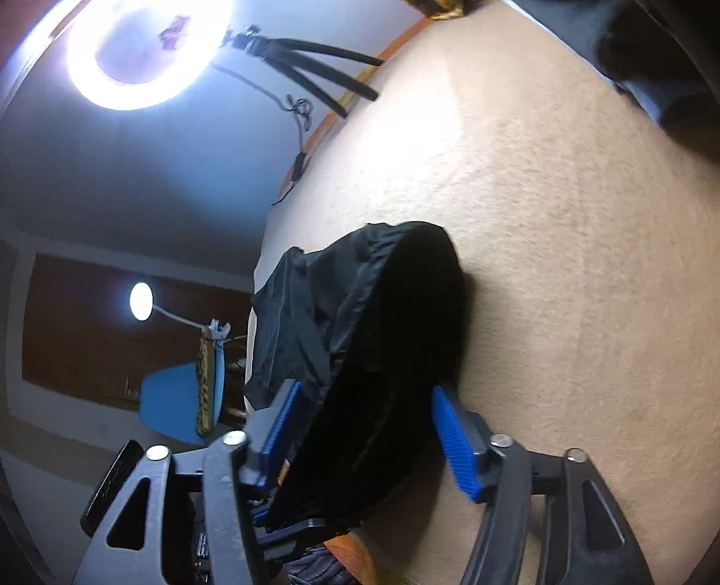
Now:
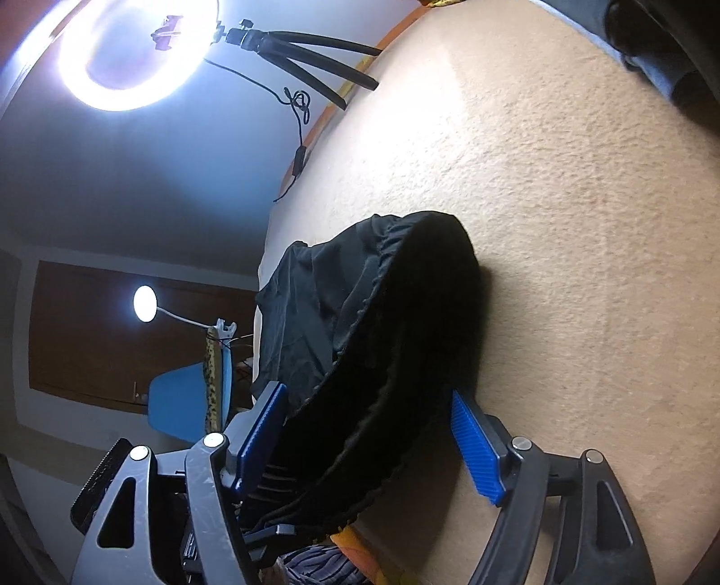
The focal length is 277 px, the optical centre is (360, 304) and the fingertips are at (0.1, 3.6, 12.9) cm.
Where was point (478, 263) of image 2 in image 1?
[463, 277]
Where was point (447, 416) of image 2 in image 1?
[429, 411]
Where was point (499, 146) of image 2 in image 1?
[489, 166]
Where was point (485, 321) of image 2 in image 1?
[467, 332]
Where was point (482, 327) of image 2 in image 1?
[465, 338]
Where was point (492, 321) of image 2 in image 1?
[473, 333]
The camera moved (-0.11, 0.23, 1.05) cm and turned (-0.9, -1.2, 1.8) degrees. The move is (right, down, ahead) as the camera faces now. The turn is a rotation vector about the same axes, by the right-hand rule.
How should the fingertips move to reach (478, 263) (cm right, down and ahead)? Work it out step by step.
Match in image 1: (463, 277)
Lens distortion: small
Corrected for the turn = (463, 277) rotated by (0.9, 1.2, -1.8) degrees = (469, 269)
Shift in x = 469 - 478 = -9 px, too small to triangulate
Estimated depth ≈ 12.1 cm
Right of the camera ≈ 5.5 cm
Down from the camera ≈ -1.9 cm
Offset = (right, down, depth) - fingertips = (5.5, -1.9, 12.1) - (0.1, 3.6, 12.9) = (5.4, -5.5, -0.8) cm
Would closing now pinch that exact spot? no
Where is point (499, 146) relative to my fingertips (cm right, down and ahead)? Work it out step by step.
Match in image 1: (489, 166)
Lens distortion: too large to triangulate
Estimated depth ≈ 11.9 cm
Right of the camera ≈ 7.6 cm
Down from the camera ≈ -8.6 cm
Offset = (right, down, depth) - fingertips = (7.6, -8.6, 11.9) - (0.1, 3.6, 12.9) = (7.5, -12.2, -1.0) cm
Would closing now pinch that exact spot? no
